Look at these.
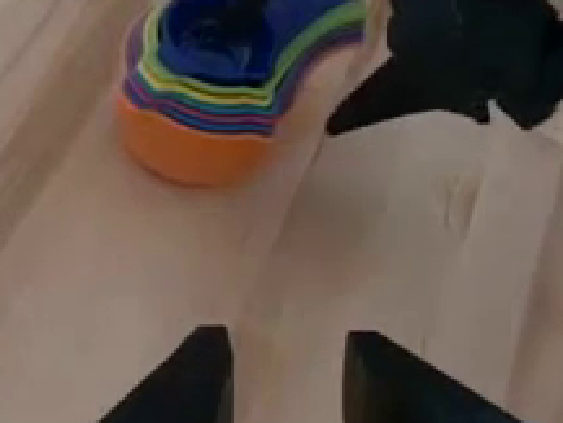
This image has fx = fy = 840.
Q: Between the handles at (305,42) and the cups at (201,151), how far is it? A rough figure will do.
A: 7cm.
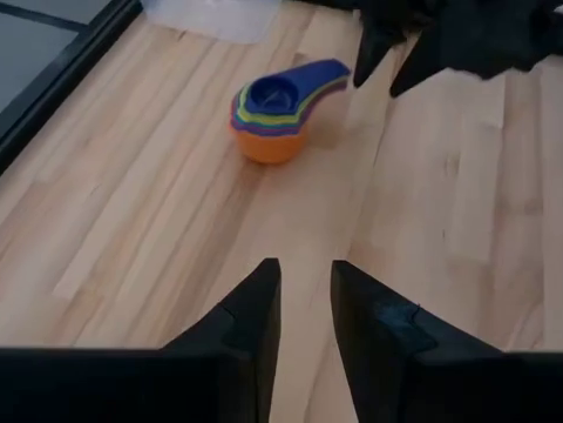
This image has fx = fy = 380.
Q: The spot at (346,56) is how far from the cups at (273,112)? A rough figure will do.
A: 22cm.
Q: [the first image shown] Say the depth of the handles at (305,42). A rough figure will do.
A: 40cm.
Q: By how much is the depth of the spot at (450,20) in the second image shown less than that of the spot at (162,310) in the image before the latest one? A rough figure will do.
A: 12cm.
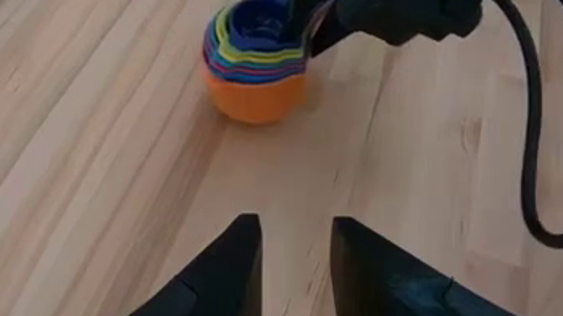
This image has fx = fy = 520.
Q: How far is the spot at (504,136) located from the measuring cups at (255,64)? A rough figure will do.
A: 23cm.
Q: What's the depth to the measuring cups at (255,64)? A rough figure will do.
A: 37cm.
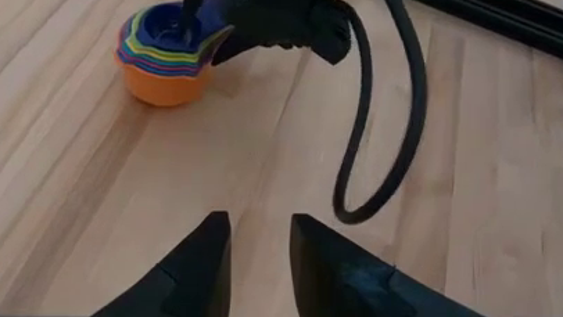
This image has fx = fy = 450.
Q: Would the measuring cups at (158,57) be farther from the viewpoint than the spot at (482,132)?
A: Nope.
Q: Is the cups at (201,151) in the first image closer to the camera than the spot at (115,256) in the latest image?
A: Nope.
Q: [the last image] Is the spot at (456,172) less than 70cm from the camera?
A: Yep.
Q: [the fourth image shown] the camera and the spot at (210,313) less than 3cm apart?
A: Nope.
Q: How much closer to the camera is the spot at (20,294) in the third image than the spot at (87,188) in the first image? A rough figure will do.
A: 6cm.
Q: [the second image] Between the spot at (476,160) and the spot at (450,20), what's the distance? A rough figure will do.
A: 21cm.
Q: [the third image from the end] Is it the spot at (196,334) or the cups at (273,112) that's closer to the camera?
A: The spot at (196,334).
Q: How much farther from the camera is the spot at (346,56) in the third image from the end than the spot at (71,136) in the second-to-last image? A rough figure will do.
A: 11cm.
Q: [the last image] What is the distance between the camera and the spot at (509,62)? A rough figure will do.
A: 60cm.
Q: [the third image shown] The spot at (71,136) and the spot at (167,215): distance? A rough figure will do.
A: 11cm.
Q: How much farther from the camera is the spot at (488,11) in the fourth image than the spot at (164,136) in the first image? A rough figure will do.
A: 22cm.
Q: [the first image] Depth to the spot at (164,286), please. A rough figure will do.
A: 39cm.
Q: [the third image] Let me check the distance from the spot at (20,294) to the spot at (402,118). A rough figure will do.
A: 33cm.
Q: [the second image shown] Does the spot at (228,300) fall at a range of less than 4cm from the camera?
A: Nope.
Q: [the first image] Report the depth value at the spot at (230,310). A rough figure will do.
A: 39cm.
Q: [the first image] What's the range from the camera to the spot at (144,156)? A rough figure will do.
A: 41cm.
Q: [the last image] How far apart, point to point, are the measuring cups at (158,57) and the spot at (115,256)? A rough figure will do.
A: 17cm.
